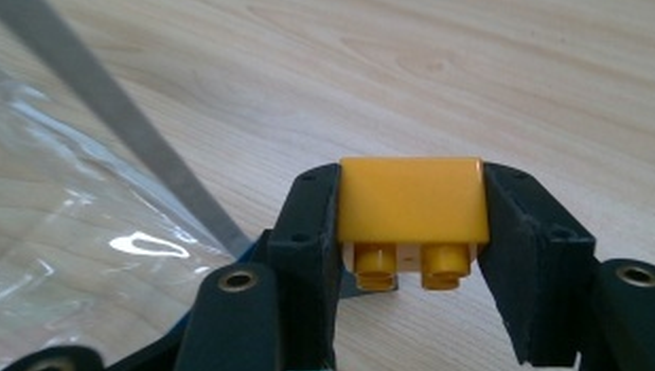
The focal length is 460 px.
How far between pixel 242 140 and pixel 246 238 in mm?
67

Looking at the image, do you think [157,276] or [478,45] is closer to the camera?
[157,276]

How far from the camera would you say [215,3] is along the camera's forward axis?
319 mm

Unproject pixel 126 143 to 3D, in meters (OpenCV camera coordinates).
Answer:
(-0.057, -0.012, 0.138)

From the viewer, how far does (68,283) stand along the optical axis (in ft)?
0.739

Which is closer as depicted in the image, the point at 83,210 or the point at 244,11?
the point at 83,210

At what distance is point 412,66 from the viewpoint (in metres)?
0.260

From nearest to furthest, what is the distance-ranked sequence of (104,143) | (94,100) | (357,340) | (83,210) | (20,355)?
(94,100) < (357,340) < (20,355) < (83,210) < (104,143)

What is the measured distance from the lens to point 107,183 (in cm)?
25.2

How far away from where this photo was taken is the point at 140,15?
323 mm

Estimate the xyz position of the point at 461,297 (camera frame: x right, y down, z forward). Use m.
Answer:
(0.056, 0.047, 0.190)

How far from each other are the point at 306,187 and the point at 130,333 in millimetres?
154

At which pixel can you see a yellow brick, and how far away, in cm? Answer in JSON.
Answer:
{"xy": [412, 200], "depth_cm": 9.5}

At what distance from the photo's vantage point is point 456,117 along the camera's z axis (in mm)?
236

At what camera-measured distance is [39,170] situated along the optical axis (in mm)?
265

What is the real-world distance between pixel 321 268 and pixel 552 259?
0.036 metres

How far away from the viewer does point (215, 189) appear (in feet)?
0.784

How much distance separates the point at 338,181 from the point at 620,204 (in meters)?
0.165
